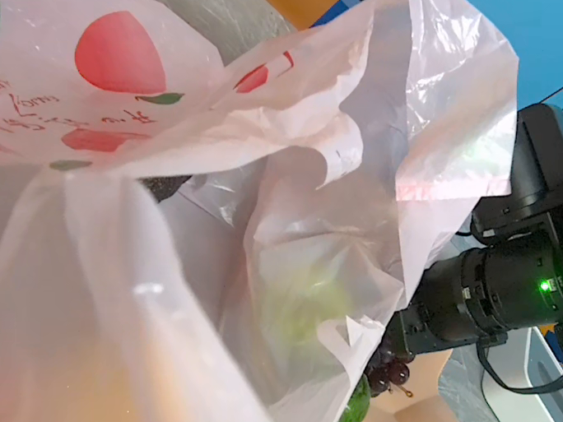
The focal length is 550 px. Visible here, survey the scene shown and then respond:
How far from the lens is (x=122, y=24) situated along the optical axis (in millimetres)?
346

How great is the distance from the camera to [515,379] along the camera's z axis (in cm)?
63.4

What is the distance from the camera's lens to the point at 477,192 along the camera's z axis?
209 mm

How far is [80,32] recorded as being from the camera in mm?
329

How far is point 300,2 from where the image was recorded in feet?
2.324

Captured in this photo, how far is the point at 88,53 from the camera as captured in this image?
33.1 cm

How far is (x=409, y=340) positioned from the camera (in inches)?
15.05

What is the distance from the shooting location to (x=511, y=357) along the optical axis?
0.664 metres

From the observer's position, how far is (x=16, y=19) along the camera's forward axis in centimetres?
30.7
